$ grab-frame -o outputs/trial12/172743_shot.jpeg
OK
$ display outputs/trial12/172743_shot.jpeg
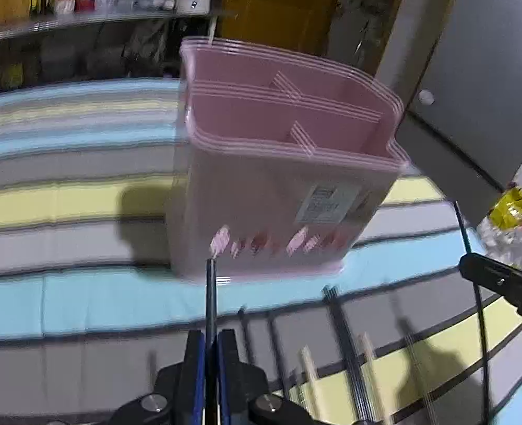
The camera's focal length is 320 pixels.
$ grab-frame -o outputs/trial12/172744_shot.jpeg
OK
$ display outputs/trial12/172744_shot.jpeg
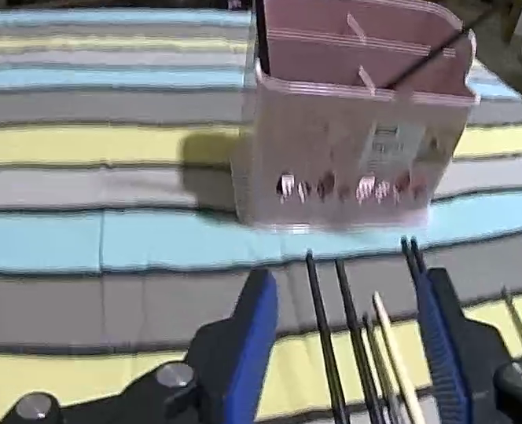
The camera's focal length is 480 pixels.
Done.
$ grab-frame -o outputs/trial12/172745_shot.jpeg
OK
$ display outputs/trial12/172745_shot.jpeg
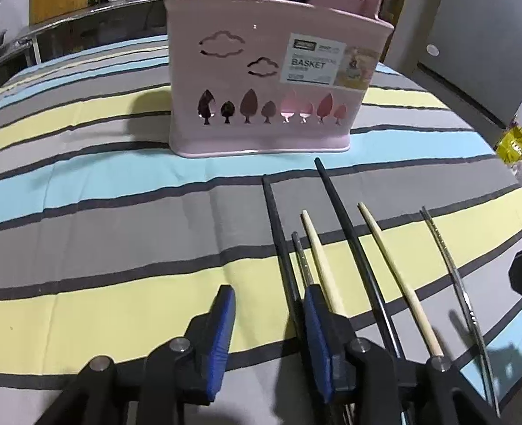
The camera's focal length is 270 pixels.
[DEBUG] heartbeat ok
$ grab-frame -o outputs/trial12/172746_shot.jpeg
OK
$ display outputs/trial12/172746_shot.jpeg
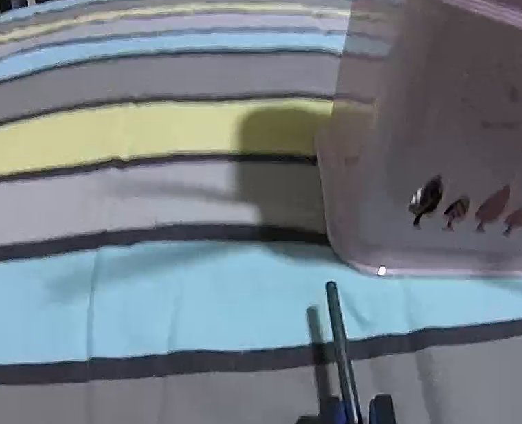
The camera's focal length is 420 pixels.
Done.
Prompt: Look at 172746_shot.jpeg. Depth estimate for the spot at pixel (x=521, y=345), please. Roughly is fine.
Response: Relative to the camera, the spot at pixel (x=521, y=345) sits at a depth of 5 in.

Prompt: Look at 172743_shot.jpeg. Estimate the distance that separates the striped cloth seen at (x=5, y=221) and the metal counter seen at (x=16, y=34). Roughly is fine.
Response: The actual distance between the striped cloth seen at (x=5, y=221) and the metal counter seen at (x=16, y=34) is close to 38 in.

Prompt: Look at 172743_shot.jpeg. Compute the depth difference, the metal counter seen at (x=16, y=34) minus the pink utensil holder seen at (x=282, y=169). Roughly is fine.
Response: Compared with the pink utensil holder seen at (x=282, y=169), the metal counter seen at (x=16, y=34) is farther from the lens by 20 in.

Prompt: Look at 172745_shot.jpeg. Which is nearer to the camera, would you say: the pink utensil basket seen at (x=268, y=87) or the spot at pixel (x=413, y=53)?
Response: The pink utensil basket seen at (x=268, y=87) and the spot at pixel (x=413, y=53) differ in depth, and the closer of them is the pink utensil basket seen at (x=268, y=87).

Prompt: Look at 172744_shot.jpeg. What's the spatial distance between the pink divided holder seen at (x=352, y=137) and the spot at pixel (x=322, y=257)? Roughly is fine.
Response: As the crow flies, the pink divided holder seen at (x=352, y=137) to the spot at pixel (x=322, y=257) is 3 in.

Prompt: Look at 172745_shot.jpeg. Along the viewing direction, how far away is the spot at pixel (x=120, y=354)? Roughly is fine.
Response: Along the camera's viewing axis, the spot at pixel (x=120, y=354) is 4 in out.

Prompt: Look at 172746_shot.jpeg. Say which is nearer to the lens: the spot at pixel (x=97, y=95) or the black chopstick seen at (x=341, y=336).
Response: Measured from the camera, the closer of the spot at pixel (x=97, y=95) and the black chopstick seen at (x=341, y=336) is the black chopstick seen at (x=341, y=336).

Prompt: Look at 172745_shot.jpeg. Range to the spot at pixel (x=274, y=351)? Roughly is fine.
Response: The camera's distance to the spot at pixel (x=274, y=351) comes out to 4 in.

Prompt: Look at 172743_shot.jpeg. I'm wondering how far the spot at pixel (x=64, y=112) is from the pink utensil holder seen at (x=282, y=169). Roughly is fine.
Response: The Euclidean distance from the pink utensil holder seen at (x=282, y=169) to the spot at pixel (x=64, y=112) measures 14 in.

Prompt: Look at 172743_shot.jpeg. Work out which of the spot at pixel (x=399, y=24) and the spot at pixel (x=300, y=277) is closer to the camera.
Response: Between the spot at pixel (x=300, y=277) and the spot at pixel (x=399, y=24), the nearer to the camera turns out to be the spot at pixel (x=300, y=277).

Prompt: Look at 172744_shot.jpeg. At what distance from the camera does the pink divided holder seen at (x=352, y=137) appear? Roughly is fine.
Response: The z-distance from the camera to the pink divided holder seen at (x=352, y=137) is 11 in.

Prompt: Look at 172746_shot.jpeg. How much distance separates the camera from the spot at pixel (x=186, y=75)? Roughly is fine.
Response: From the lens, the spot at pixel (x=186, y=75) is about 10 in away.

